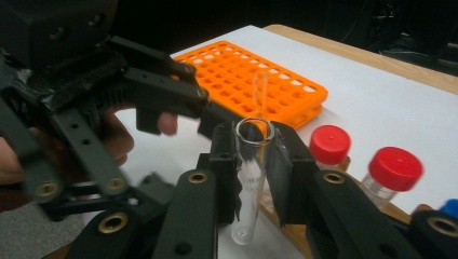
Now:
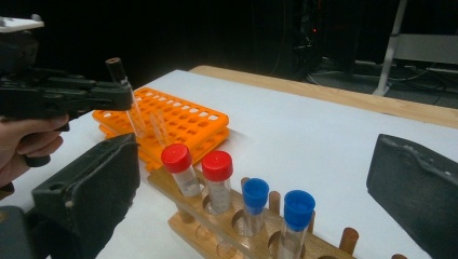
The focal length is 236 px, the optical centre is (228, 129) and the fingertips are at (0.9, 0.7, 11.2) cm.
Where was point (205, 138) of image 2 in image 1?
[301, 113]
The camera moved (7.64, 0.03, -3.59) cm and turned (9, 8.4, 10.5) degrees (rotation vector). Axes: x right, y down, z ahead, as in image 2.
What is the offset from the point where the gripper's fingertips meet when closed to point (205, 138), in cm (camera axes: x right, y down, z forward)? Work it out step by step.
In image 1: (301, 113)
Lens distortion: small
Corrected for the turn = (301, 113) rotated by (-9, -8.4, -10.5) degrees = (264, 140)
Parallax in x = 264 − 205 = 59 px
Pixels from centre = 264 − 228 = 36 px
Depth = (focal length × move right − pixels from centre × move ahead) / parallax = (236 × 7.64 − 36 × (-3.59)) / 59 = (1803.04 − (-129.24)) / 59 = 1932.28 / 59 = 32.8 cm
Right of the camera = (x − centre x) × depth / focal length = (205 − 228) × 32.8 / 236 = -3.2 cm
Down from the camera = (y − centre y) × depth / focal length = (138 − 129) × 32.8 / 236 = 1.3 cm
From the fingertips = (right, down, depth) − fingertips = (-3.2, 1.3, 32.8) − (0.9, 0.7, 11.2) = (-4.1, 0.6, 21.6) cm
If I closed now, would that point be between the fingertips? no
